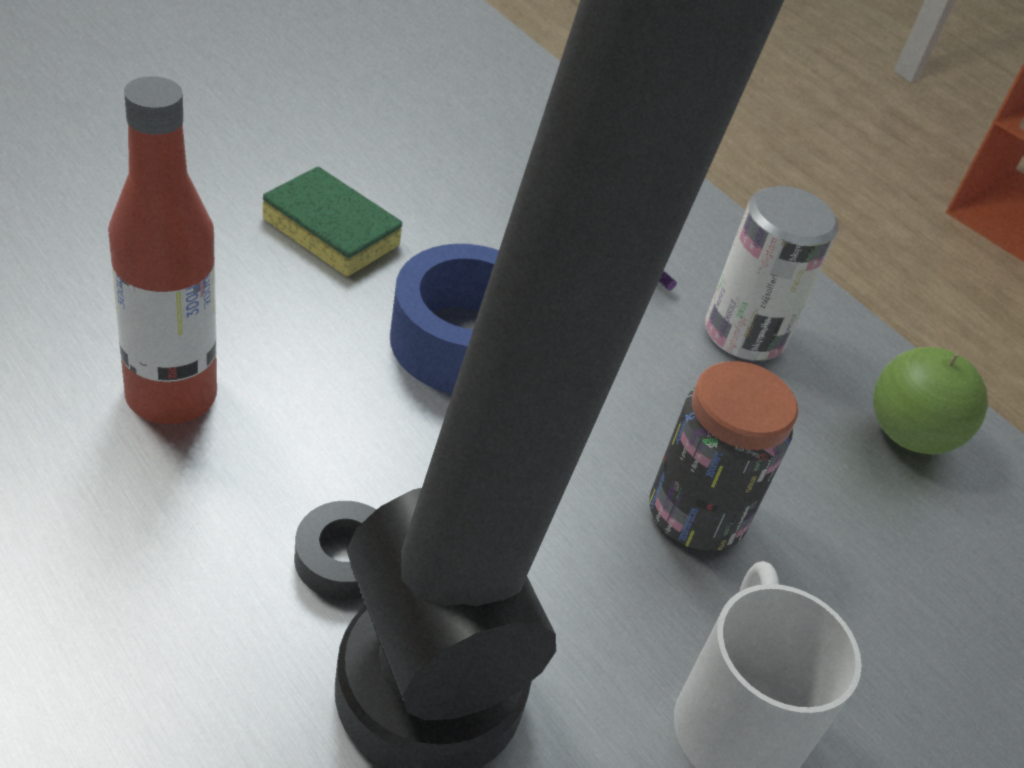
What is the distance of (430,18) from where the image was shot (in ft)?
3.935

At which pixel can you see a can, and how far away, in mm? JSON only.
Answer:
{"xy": [770, 272], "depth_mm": 848}

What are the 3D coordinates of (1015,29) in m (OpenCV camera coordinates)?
(1.313, -0.925, 3.098)

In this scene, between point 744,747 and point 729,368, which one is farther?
point 729,368

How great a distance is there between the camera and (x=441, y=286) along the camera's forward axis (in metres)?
0.879

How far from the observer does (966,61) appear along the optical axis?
115.14 inches

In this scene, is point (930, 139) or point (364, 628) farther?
point (930, 139)

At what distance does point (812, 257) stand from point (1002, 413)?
1.346 meters

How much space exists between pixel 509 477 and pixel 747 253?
41.6 cm

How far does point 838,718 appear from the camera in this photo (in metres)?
0.701

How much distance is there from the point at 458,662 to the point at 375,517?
0.283ft

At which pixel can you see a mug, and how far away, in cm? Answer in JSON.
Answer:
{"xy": [777, 663], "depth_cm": 69.0}

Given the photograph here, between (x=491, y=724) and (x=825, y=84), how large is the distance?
2.391 meters

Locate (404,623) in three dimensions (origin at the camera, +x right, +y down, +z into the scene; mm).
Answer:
(-51, 114, 565)

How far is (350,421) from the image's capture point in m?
0.802

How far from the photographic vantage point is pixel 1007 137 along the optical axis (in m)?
2.394

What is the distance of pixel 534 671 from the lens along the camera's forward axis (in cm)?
60.0

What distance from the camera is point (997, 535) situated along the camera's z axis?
0.825 meters
